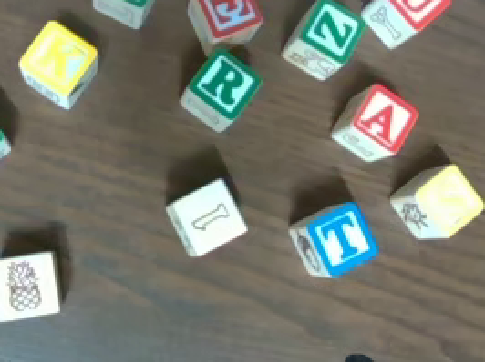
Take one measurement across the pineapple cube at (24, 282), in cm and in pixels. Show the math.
True span: about 3.1 cm
Edge pixels: (20, 254), (29, 317)
Span in pixels = sqrt((29 - 20)^2 + (317 - 254)^2) = 64 px
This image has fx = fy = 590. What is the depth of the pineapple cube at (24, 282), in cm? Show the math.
Depth = focal length * true span / span in pixels = 590 * 3.1 / 64 = 28.6 cm
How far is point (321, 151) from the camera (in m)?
0.343
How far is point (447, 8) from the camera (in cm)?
36.3
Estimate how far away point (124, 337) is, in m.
0.318
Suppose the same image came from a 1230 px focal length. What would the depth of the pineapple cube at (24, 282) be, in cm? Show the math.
Depth = focal length * true span / span in pixels = 1230 * 3.1 / 64 = 59.6 cm
